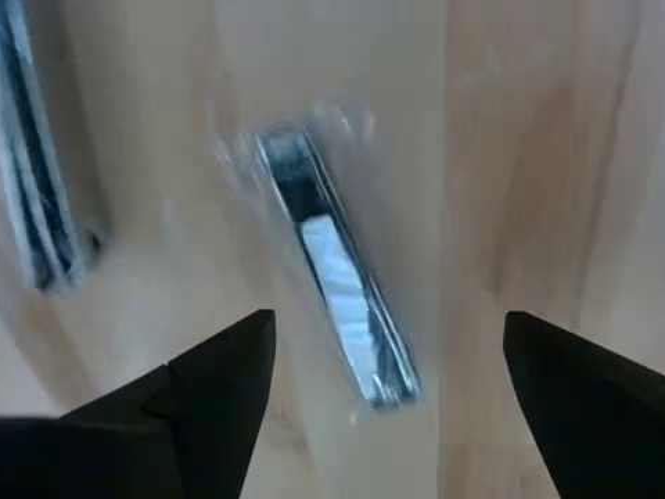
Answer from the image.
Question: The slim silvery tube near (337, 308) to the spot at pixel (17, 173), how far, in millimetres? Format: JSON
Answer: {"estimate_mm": 78}

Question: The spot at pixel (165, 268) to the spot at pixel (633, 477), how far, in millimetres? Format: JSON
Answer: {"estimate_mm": 105}

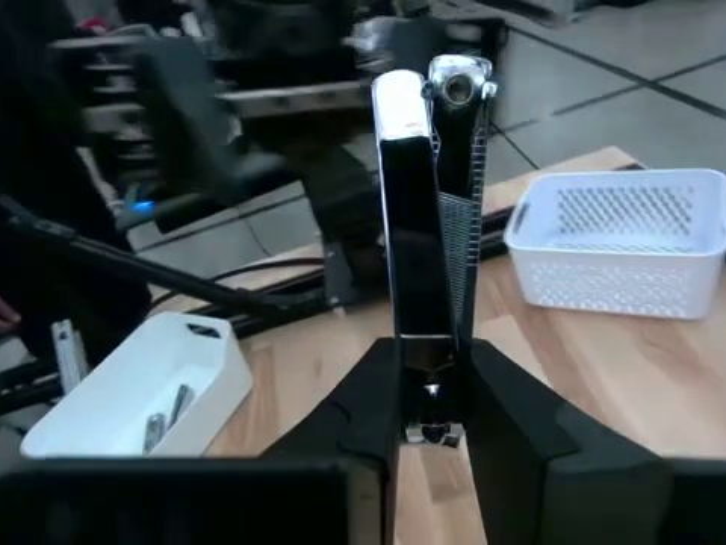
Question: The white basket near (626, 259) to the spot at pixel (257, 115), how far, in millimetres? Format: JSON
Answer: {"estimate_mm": 356}

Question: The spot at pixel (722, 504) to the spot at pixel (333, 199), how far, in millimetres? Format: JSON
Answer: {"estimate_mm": 511}

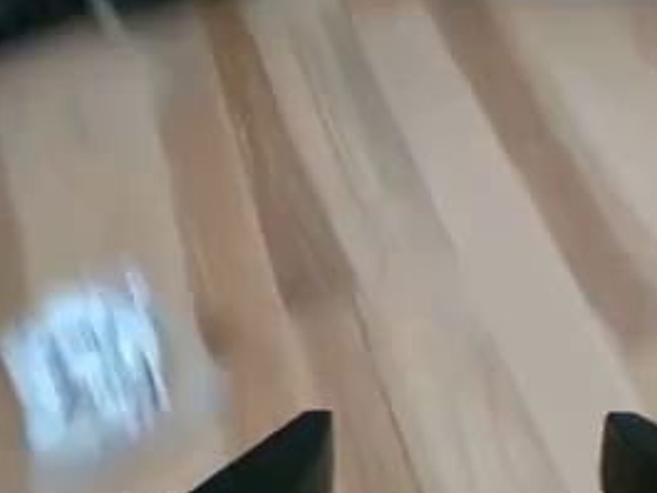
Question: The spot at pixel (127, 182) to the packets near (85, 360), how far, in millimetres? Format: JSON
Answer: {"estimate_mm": 134}

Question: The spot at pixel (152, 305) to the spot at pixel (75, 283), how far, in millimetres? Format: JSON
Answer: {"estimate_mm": 51}

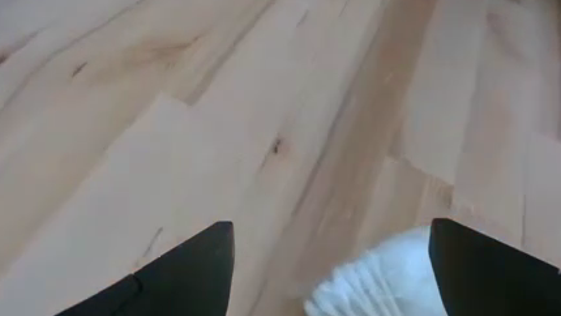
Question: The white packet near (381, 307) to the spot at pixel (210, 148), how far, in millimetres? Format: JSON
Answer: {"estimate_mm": 116}

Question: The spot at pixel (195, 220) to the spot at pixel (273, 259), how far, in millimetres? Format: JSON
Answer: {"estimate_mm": 41}

